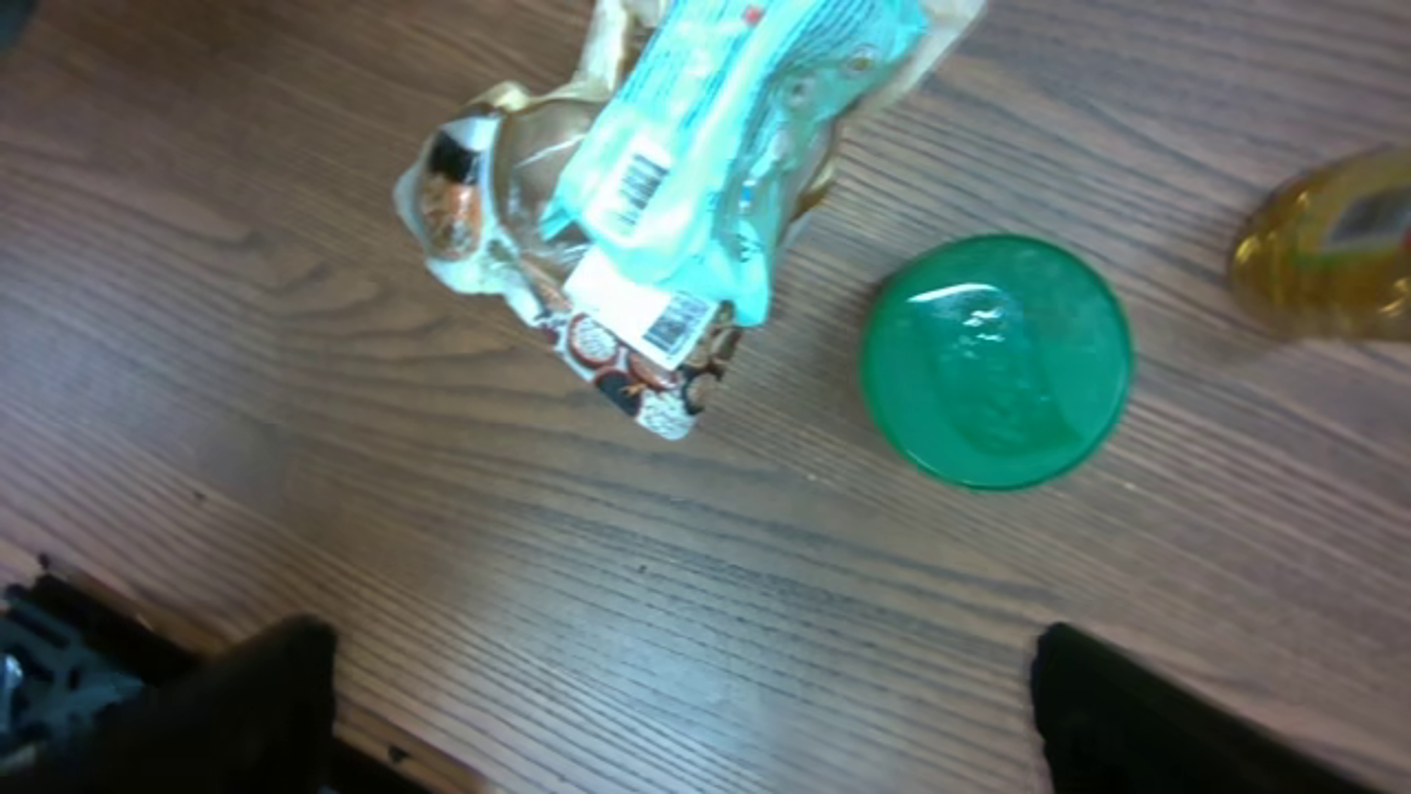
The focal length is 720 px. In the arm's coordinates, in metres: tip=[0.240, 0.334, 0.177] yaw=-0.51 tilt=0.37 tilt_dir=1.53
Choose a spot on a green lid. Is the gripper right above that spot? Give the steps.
Green lid: at (997, 342)
Spot straight below the gripper: (786, 439)
Gap right in the picture: about 0.057 m
Gap up in the picture: about 0.040 m
Picture right, in the arm's axes = (cos(yaw), sin(yaw)) = (cos(-0.51), sin(-0.51)) = (0.873, -0.488)
Picture up, in the arm's axes = (-sin(yaw), cos(yaw)) = (0.488, 0.873)
Move = gap right * picture right + gap up * picture up = 0.057 * (0.873, -0.488) + 0.040 * (0.488, 0.873) = (0.069, 0.007) m
New position = tip + move = (0.240, 0.334) + (0.069, 0.007) = (0.309, 0.341) m
Distance to move = sqrt(0.069^2 + 0.007^2) = 0.069 m
Lined up (within 0.02 m)? 0.069 >= 0.02, so no
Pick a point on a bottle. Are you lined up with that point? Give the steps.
Bottle: at (1319, 263)
Spot straight below the gripper: (786, 439)
Gap right in the picture: about 0.149 m
Gap up in the picture: about 0.062 m
Picture right, in the arm's axes = (cos(yaw), sin(yaw)) = (cos(-0.51), sin(-0.51)) = (0.873, -0.488)
Picture up, in the arm's axes = (-sin(yaw), cos(yaw)) = (0.488, 0.873)
Move = gap right * picture right + gap up * picture up = 0.149 * (0.873, -0.488) + 0.062 * (0.488, 0.873) = (0.160, -0.019) m
New position = tip + move = (0.240, 0.334) + (0.160, -0.019) = (0.400, 0.315) m
Distance to move = sqrt(0.160^2 + (-0.019)^2) = 0.161 m
Lined up (within 0.02 m)? 0.161 >= 0.02, so no
